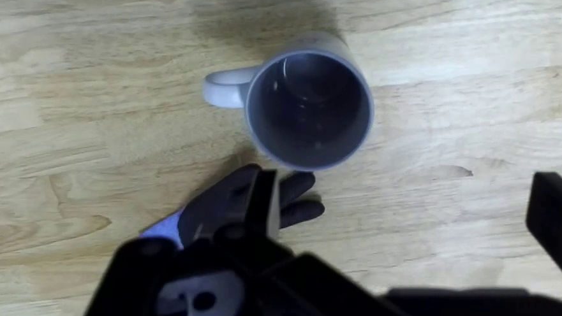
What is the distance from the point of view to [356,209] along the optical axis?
474mm

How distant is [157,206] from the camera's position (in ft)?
1.62

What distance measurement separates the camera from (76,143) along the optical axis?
47.4 cm

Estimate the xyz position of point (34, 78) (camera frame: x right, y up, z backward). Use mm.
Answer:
(-227, 75, -449)

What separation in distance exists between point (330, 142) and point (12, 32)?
307mm

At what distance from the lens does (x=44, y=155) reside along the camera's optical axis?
0.48 metres

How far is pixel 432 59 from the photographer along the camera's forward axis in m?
0.40

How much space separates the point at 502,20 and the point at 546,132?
0.12 meters

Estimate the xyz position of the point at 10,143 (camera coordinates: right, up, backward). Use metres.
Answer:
(-0.263, 0.015, -0.481)

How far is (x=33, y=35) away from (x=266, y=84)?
23.5 centimetres

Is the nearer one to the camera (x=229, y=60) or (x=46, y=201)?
(x=229, y=60)

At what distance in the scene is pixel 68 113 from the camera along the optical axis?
1.514 ft

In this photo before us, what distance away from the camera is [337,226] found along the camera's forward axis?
1.590ft

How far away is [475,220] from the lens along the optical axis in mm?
465

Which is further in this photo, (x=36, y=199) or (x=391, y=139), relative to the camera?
(x=36, y=199)

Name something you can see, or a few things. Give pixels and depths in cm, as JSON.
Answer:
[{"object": "black glove", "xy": [214, 209], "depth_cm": 46.7}]

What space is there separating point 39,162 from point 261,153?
0.22 meters

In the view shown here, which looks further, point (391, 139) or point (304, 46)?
point (391, 139)
